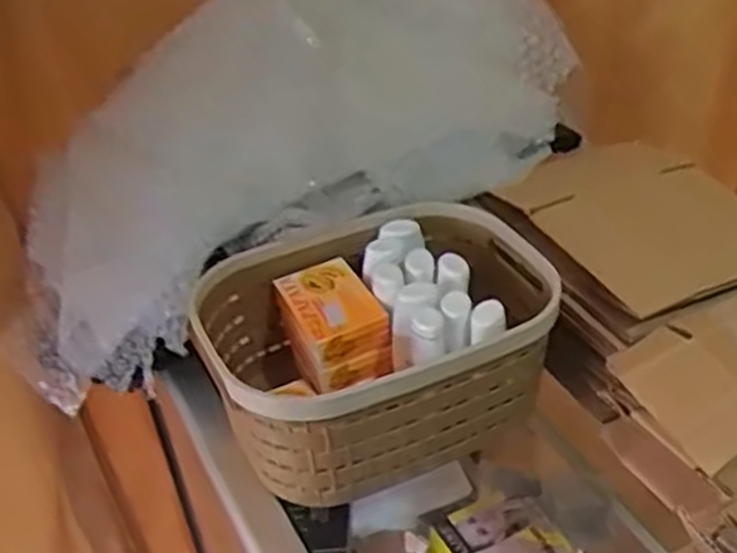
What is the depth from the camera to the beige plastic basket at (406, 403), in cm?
53.2
